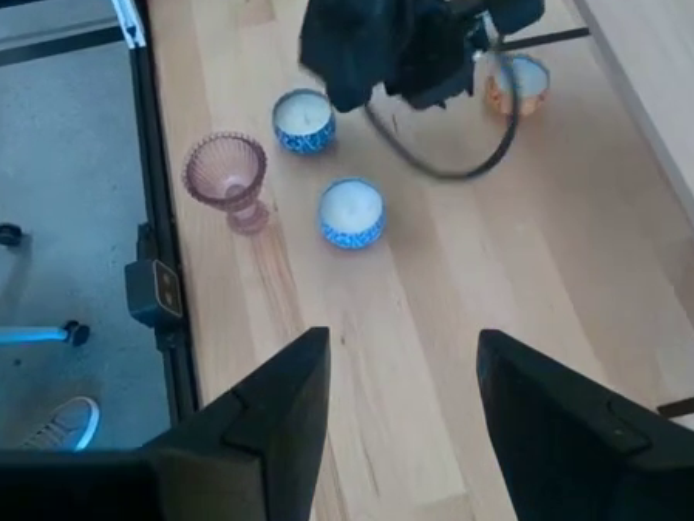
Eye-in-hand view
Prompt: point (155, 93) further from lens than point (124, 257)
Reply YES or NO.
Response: NO

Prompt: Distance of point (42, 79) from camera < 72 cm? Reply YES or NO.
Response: NO

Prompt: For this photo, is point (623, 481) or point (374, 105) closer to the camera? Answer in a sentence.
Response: The nearer to the camera, of point (623, 481) and point (374, 105), is point (623, 481).

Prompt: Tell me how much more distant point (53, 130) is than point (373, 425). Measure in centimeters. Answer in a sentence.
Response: Subtracting the depth of point (373, 425) from that of point (53, 130) gives 114.1 cm.

